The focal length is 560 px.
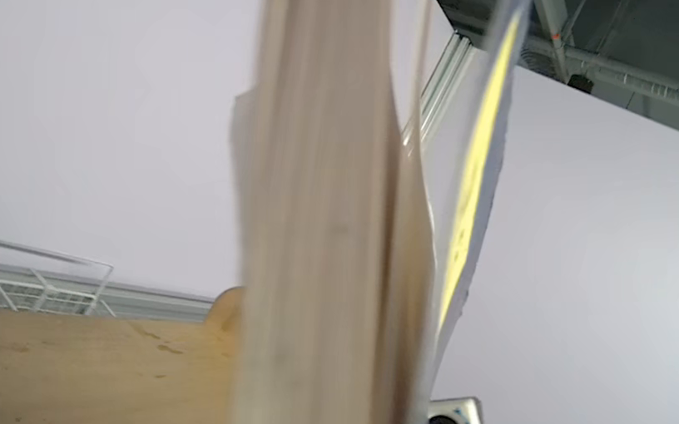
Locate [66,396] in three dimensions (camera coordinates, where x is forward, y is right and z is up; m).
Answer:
(0.333, -0.147, -0.096)

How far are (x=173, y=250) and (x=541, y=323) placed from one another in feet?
1.756

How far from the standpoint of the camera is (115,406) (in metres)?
0.348

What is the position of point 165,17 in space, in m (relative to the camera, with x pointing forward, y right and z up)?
(0.566, -0.163, 0.175)

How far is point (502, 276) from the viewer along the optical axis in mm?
877

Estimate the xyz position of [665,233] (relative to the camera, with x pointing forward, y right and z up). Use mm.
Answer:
(779, 486, -30)

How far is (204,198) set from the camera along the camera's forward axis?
2.284 feet

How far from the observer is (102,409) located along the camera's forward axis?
0.338m

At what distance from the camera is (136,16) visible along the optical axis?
544 mm

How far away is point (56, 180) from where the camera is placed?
0.551 metres

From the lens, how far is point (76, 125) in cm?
54.2

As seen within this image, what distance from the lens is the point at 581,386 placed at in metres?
0.785

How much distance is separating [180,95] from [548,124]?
0.589 metres

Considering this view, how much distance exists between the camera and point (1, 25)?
467 mm
